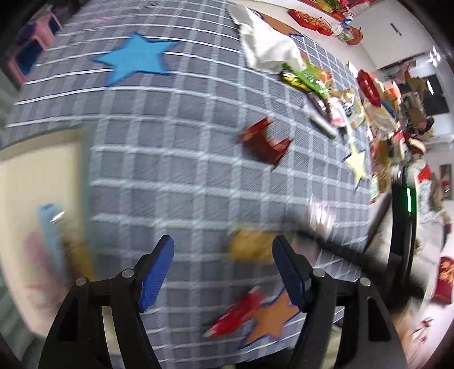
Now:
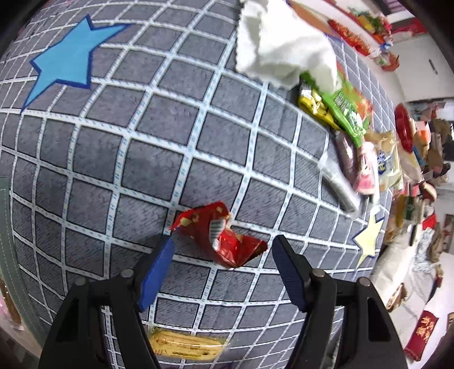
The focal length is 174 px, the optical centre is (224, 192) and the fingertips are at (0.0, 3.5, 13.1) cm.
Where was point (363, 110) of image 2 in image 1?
[323, 78]
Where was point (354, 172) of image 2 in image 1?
[327, 113]
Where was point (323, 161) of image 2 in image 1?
[307, 109]
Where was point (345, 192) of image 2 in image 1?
[325, 126]
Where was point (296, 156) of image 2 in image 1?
[291, 107]
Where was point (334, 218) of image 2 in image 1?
[325, 142]
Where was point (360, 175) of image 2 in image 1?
[331, 115]
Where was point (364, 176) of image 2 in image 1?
[334, 116]
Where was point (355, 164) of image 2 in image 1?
[326, 109]
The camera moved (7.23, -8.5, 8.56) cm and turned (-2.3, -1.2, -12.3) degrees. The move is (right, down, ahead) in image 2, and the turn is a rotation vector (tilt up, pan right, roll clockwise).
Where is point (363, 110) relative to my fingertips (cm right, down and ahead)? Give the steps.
In image 1: (323, 78)
Lens distortion: too large to triangulate
Depth ≈ 14.0 cm
Right of the camera ≈ 16.5 cm
Down from the camera ≈ -9.8 cm
From the fingertips = (right, down, depth) - fingertips = (16.5, -9.8, 14.0) - (0.0, 3.5, 13.1) = (16.5, -13.3, 0.9) cm
Would closing now pinch that exact spot? no
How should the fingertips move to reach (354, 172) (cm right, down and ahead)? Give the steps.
In image 1: (327, 113)
Lens distortion: too large to triangulate
Depth ≈ 15.5 cm
Right of the camera ≈ 14.6 cm
Down from the camera ≈ -2.3 cm
From the fingertips = (right, down, depth) - fingertips = (14.6, -2.3, 15.5) - (0.0, 3.5, 13.1) = (14.6, -5.8, 2.4) cm
Would closing now pinch that exact spot? no
